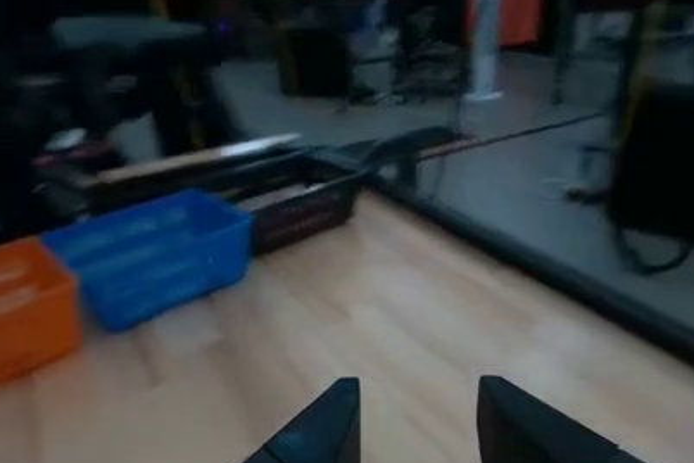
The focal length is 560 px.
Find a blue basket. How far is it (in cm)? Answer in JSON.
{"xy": [161, 265], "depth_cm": 43.6}
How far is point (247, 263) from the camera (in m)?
0.49
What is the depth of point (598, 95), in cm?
421.1
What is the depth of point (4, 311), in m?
0.37
